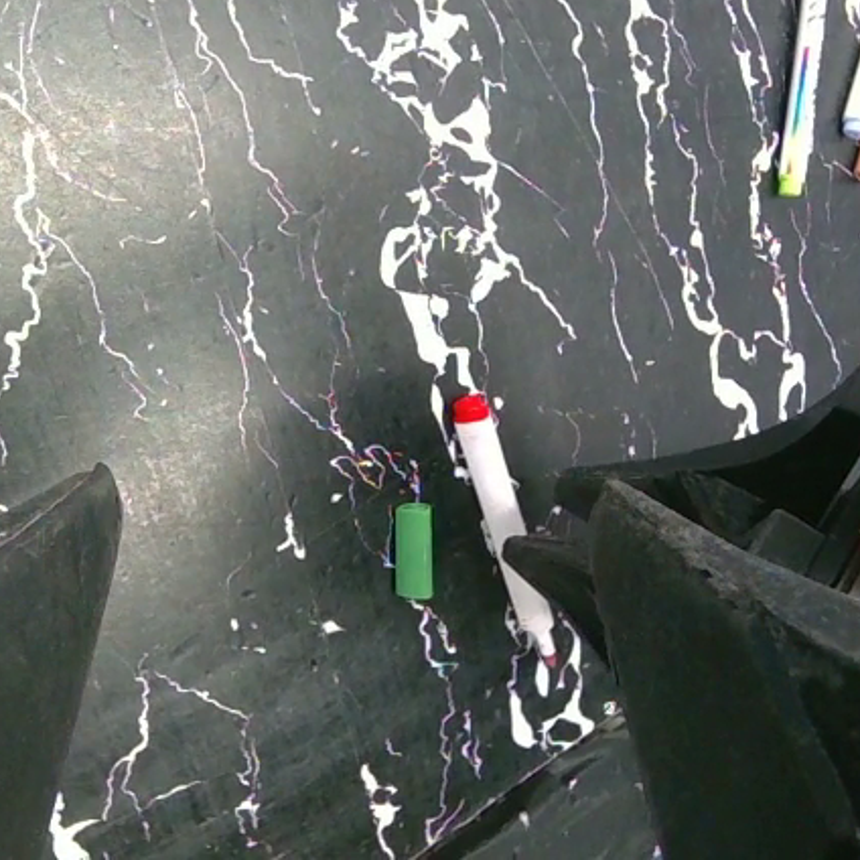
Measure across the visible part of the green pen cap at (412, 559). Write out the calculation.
Real span ≈ 3.2 cm
Edge pixels: (412, 504), (412, 599)
Span in pixels = 599 - 504 = 95 px
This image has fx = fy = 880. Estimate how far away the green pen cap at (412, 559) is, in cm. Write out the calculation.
Distance from the camera = focal length * real span / span in pixels = 880 * 3.2 / 95 = 29.6 cm
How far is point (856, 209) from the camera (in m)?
0.42
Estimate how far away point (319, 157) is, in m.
0.27
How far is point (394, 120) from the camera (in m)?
0.29
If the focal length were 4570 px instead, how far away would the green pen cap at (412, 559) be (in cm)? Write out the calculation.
Distance from the camera = focal length * real span / span in pixels = 4570 * 3.2 / 95 = 153.9 cm
